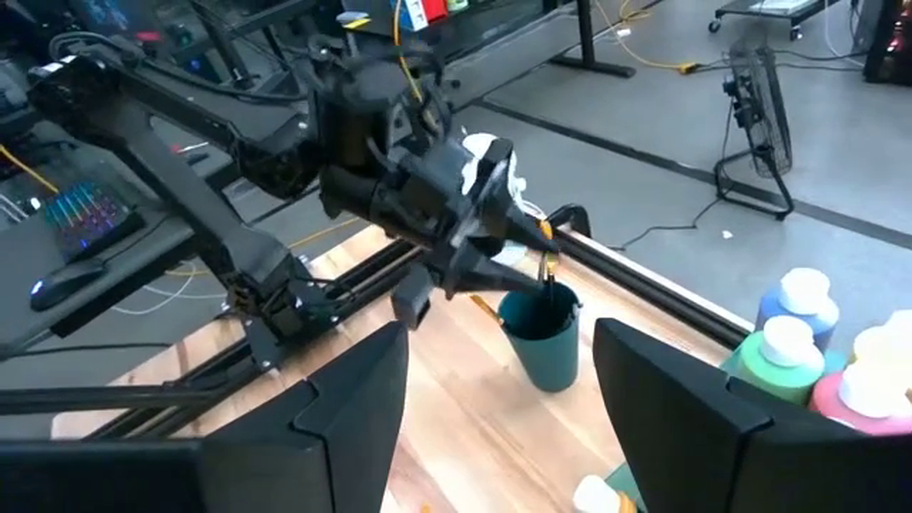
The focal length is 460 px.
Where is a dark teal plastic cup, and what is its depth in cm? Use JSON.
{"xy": [539, 319], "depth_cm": 49.8}
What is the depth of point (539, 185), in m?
2.309
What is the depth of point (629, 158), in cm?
227.6
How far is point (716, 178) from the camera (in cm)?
196.2
